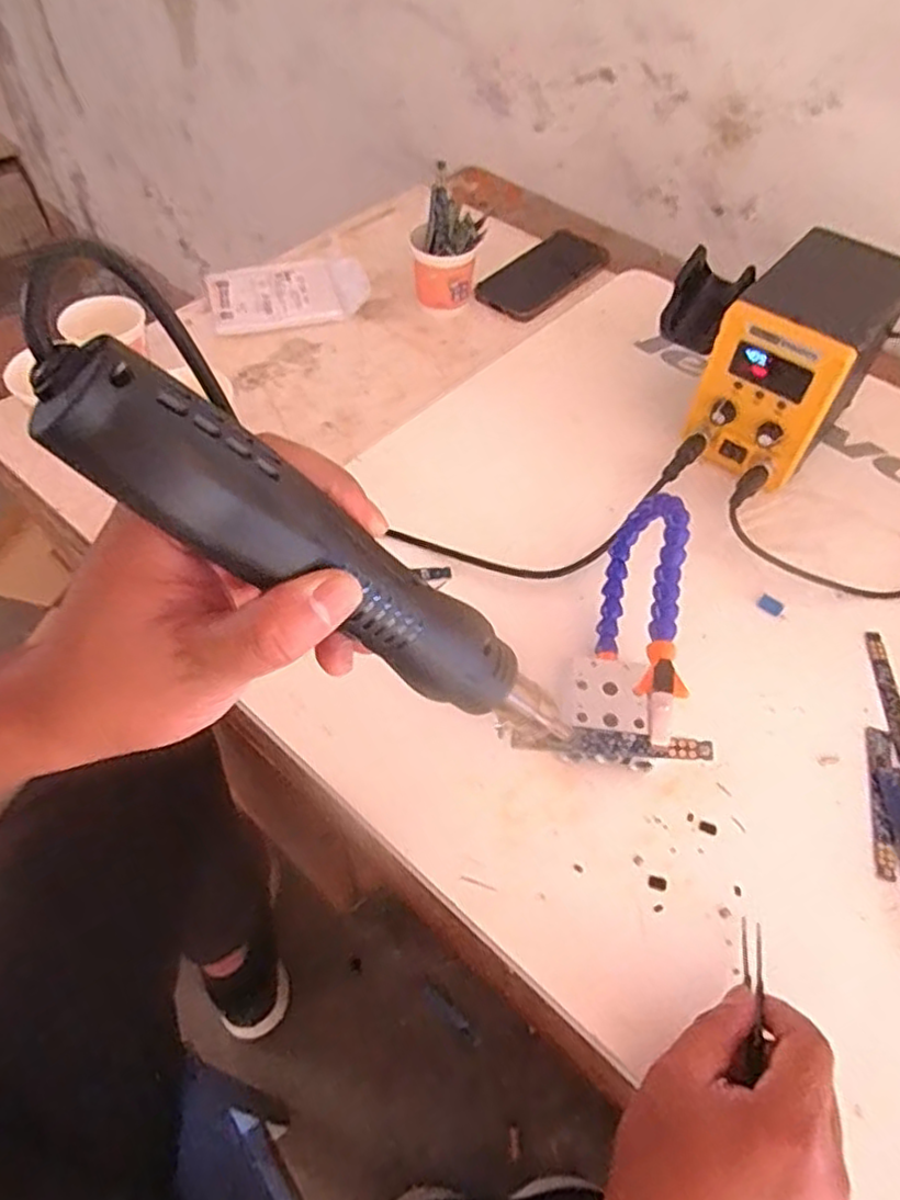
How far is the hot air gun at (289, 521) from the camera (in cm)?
25.1
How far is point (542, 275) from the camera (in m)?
0.798
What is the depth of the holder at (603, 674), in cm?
47.0
